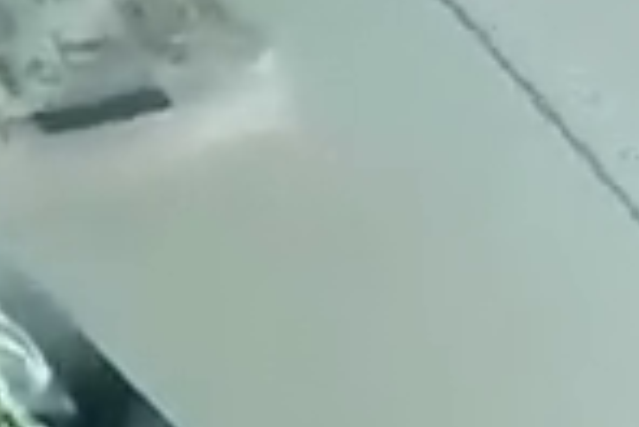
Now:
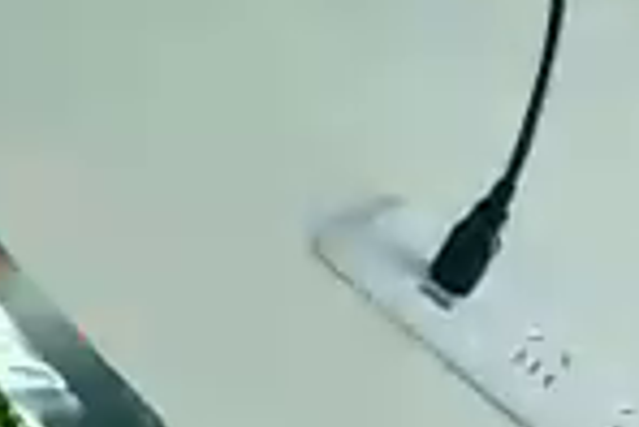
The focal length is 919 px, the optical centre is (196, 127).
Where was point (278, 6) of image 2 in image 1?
out of view
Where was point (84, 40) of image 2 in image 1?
out of view
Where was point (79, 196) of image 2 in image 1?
out of view
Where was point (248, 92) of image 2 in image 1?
out of view
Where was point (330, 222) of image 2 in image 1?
out of view
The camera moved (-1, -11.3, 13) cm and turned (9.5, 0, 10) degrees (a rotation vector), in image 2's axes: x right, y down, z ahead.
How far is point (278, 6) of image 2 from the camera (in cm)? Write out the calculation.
Match in image 1: out of view, so can't triangulate
Depth ≈ 45.6 cm
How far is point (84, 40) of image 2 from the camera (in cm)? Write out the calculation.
Match in image 1: out of view, so can't triangulate
Depth ≈ 37.5 cm
